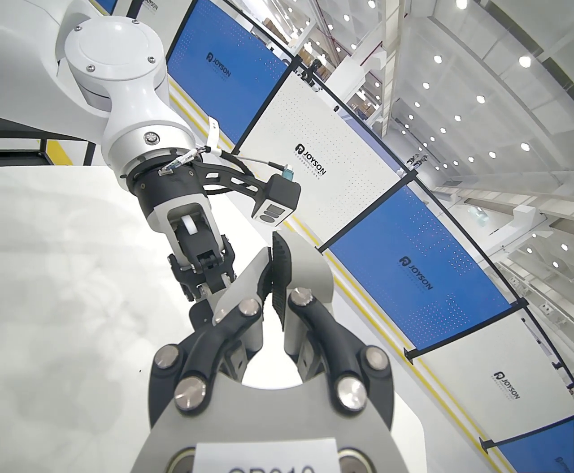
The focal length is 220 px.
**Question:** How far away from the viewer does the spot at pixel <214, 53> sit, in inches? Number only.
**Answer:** 60.6

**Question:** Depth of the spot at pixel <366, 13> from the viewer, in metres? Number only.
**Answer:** 3.462

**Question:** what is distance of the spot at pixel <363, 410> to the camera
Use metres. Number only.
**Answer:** 0.055

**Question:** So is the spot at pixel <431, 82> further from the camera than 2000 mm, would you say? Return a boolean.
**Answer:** true

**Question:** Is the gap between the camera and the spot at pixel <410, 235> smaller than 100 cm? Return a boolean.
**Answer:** false

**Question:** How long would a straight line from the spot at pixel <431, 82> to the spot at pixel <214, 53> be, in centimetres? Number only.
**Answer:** 435.6

